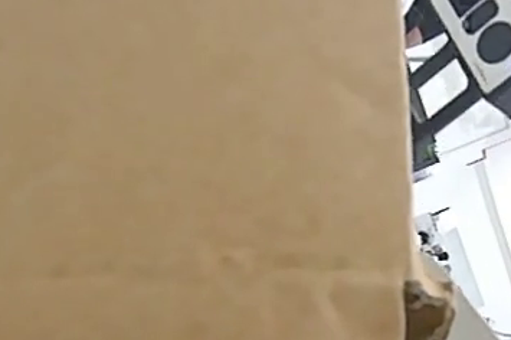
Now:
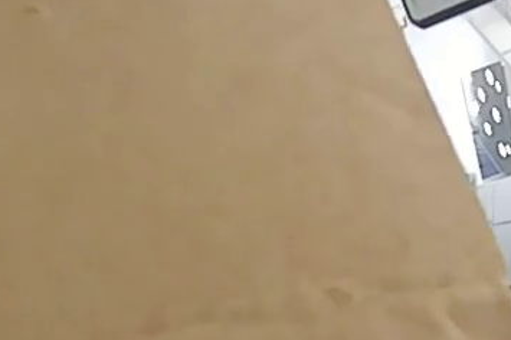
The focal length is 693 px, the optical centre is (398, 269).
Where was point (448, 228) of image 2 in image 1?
moved
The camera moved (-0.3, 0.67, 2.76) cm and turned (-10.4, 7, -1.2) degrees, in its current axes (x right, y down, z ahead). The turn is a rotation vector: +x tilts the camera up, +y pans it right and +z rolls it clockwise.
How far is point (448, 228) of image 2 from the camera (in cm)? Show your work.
Same point in image 1: it moved, so can't triangulate
Depth by eye ≈ 7.2 cm
